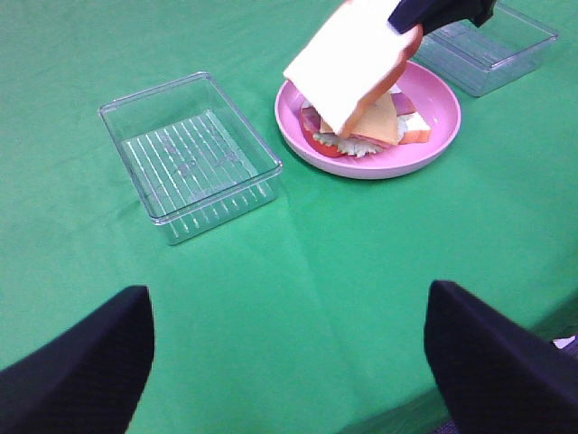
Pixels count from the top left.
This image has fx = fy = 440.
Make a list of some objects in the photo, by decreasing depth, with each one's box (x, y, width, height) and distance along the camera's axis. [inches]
- clear plastic basket: [415, 3, 143, 94]; 24.7 in
- pink plate: [275, 61, 186, 118]; 21.2 in
- clear plastic basket: [99, 72, 183, 172]; 19.7 in
- sandwich: [299, 85, 132, 72]; 19.1 in

